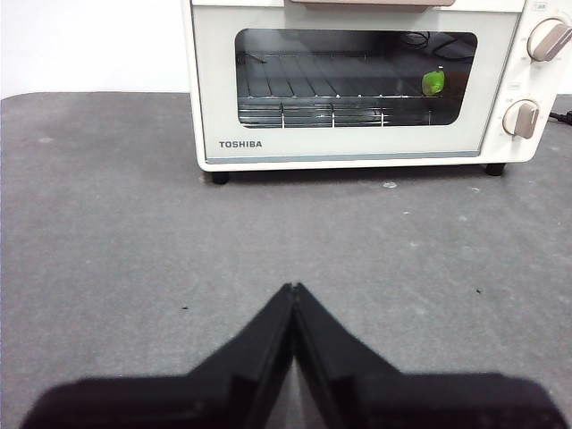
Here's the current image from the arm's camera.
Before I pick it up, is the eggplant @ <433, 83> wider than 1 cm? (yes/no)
yes
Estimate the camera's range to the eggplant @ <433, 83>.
That's 397 mm.
